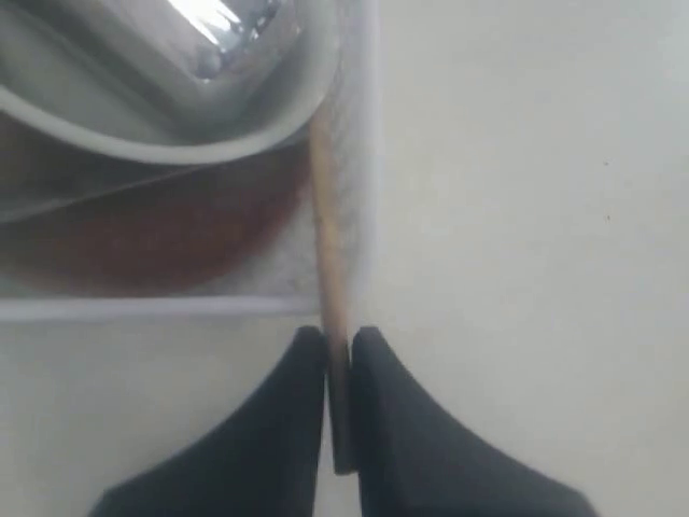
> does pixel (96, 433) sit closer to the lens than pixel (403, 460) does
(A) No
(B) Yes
A
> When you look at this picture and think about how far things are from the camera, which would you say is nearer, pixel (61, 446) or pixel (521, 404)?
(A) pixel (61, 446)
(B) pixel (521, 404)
A
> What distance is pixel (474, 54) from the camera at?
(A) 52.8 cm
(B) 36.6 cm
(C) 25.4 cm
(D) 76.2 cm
C
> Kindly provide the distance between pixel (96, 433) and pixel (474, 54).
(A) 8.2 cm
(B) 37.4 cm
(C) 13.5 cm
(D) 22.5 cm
D
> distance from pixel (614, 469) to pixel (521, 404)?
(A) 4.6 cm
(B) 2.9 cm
A
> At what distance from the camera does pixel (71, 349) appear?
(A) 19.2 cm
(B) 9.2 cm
A
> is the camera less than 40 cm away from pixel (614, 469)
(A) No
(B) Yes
B
